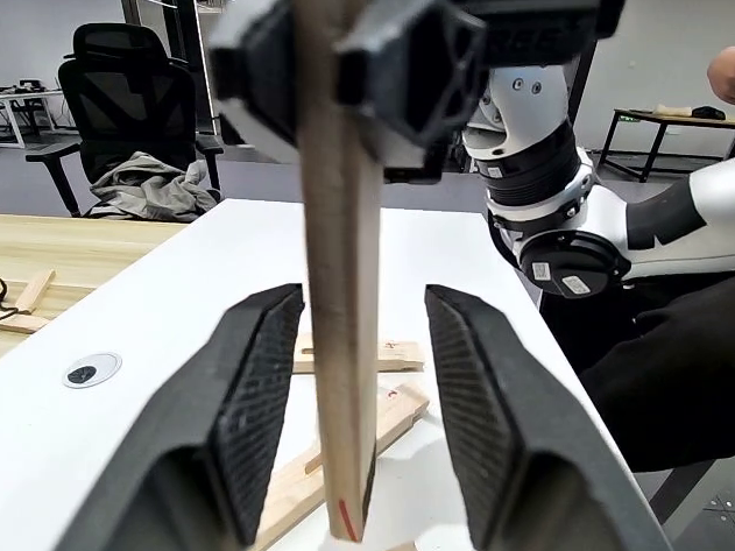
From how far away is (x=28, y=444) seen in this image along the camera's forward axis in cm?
31.5

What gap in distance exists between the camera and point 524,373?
61mm

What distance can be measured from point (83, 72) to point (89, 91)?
6.6 centimetres

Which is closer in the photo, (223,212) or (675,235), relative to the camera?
(675,235)

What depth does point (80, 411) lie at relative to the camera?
351 millimetres

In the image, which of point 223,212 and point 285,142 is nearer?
point 285,142

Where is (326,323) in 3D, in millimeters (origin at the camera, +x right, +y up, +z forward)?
(-10, -11, 83)

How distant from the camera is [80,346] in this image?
433 mm

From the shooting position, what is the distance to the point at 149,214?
1.350 m

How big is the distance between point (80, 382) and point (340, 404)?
1.412 ft

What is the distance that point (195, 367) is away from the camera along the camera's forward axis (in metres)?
0.061

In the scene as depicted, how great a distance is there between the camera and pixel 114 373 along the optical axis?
1.307ft

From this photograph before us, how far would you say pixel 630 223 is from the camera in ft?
0.921

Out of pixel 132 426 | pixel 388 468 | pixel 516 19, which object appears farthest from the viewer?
pixel 388 468

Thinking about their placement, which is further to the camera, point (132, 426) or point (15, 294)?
point (15, 294)

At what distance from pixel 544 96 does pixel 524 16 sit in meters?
0.114

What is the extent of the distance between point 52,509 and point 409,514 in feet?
0.927

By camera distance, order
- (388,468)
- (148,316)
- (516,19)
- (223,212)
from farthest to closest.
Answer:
1. (223,212)
2. (148,316)
3. (388,468)
4. (516,19)

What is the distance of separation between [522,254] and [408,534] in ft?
0.787

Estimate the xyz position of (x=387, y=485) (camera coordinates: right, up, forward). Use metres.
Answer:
(0.017, -0.179, 0.297)

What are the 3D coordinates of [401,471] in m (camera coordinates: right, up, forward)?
(0.030, -0.174, 0.309)

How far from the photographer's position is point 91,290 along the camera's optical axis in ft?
1.839

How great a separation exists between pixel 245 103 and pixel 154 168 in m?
1.677
